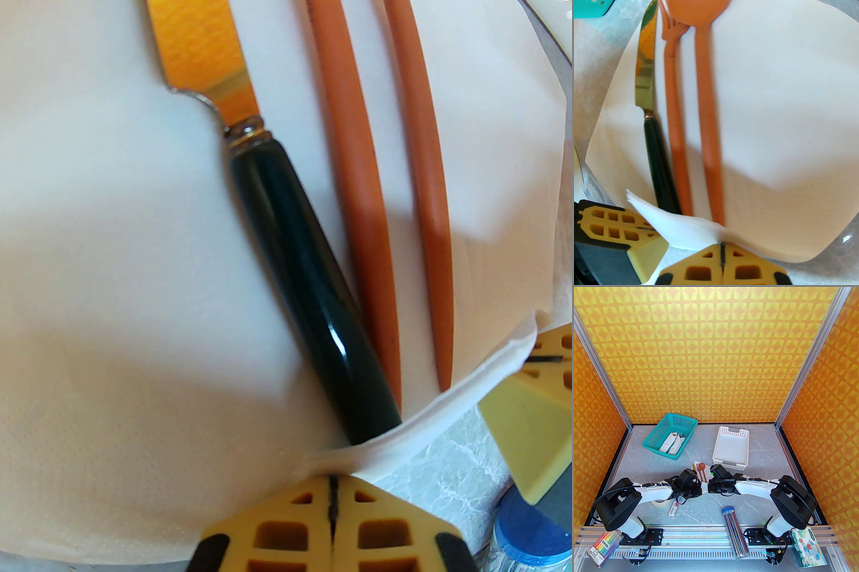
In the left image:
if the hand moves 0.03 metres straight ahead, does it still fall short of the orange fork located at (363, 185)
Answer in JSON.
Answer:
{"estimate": false}
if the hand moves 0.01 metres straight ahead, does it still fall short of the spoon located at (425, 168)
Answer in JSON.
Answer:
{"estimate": true}
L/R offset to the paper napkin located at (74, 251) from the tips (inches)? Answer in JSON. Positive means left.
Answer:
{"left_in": 1.4}
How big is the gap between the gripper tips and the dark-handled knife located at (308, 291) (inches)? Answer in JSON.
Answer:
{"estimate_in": 2.1}
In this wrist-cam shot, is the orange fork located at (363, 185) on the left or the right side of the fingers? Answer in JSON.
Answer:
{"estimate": "right"}
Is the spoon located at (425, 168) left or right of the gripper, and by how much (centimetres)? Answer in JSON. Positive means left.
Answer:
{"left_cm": -3.0}
